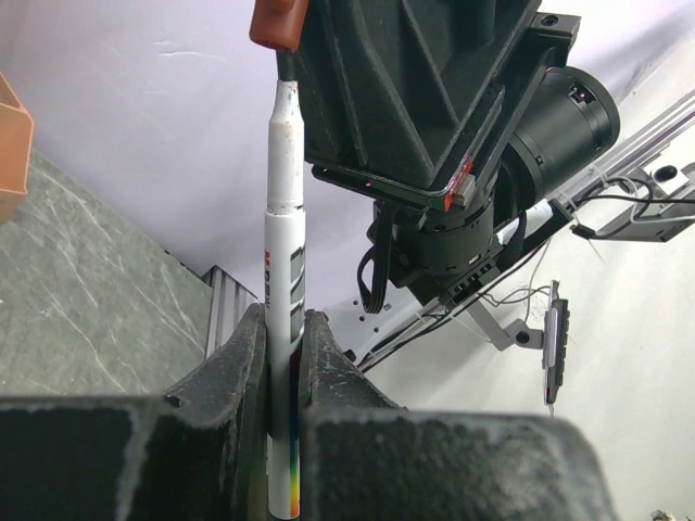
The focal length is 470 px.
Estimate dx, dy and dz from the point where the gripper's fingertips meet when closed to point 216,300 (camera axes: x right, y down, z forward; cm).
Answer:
(-17.2, 3.9, 51.5)

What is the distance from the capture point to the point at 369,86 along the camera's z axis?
122 mm

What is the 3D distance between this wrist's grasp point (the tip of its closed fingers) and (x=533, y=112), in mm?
170

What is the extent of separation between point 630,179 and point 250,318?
771 mm

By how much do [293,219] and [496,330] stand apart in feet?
2.72

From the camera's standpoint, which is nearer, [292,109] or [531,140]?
[292,109]

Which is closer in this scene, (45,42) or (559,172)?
(559,172)

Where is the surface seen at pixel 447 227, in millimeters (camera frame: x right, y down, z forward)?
(49, -16, 234)

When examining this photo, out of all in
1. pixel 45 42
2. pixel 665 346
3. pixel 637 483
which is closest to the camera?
pixel 45 42

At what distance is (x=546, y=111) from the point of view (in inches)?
9.46

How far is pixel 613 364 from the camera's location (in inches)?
54.07

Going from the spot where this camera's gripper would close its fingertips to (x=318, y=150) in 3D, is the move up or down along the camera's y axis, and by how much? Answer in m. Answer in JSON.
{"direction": "up", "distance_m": 0.056}

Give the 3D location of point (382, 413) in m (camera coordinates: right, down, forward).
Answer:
(0.003, 0.011, 0.035)

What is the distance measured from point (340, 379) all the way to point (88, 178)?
2.176ft

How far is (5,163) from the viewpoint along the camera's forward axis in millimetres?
418

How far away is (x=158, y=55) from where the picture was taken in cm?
57.5

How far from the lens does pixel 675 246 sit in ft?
3.90

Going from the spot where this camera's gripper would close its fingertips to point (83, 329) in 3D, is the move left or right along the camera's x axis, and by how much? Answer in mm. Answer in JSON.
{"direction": "left", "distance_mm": 229}

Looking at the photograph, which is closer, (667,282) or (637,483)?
(667,282)

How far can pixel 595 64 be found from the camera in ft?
2.50

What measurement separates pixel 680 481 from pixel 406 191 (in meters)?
2.25

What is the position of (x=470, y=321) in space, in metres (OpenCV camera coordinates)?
(0.230, 0.116, 0.902)

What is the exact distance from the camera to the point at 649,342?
135.4cm

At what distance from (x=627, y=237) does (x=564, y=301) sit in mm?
151

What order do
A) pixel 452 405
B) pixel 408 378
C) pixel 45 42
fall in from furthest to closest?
pixel 452 405 → pixel 408 378 → pixel 45 42

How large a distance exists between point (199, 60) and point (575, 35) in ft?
1.70

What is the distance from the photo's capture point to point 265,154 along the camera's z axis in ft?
2.18
